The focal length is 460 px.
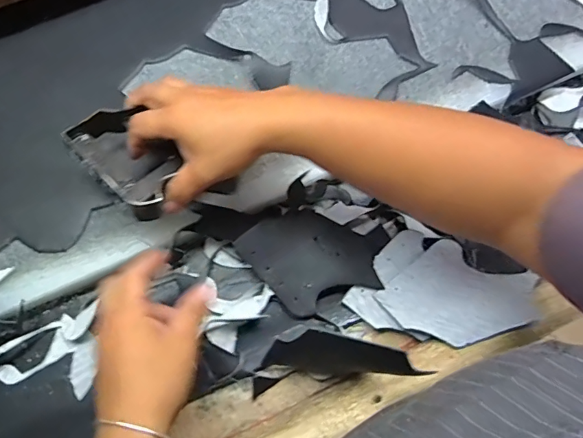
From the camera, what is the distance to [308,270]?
458 mm

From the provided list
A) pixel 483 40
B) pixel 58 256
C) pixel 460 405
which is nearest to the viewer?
pixel 460 405

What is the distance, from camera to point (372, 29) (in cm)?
53.3

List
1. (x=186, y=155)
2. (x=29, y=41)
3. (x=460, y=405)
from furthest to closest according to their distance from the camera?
(x=29, y=41) > (x=186, y=155) > (x=460, y=405)

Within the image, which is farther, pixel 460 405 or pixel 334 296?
pixel 334 296

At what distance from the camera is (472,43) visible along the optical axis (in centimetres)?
53.4

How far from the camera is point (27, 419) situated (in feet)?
1.321

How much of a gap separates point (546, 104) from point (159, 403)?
20.38 inches

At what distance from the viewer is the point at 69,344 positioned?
0.427m

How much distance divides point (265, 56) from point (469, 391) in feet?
1.258

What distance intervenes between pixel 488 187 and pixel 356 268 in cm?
15.8

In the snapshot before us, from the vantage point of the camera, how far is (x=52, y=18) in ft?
1.582

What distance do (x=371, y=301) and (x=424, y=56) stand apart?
276 mm

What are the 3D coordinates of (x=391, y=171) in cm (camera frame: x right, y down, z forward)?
(7.3, -3.5, 35.1)

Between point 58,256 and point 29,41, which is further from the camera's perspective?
point 29,41

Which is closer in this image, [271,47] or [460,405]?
[460,405]

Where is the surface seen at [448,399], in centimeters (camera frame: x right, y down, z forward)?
(8.6, 10.0, 26.7)

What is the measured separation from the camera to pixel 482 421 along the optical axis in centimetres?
23.4

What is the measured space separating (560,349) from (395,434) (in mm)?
101

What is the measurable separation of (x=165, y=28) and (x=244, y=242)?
254 millimetres

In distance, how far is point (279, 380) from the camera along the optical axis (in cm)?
43.5

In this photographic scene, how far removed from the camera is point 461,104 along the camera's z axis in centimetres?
51.5

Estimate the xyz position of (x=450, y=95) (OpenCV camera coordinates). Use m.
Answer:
(0.168, -0.131, 0.516)
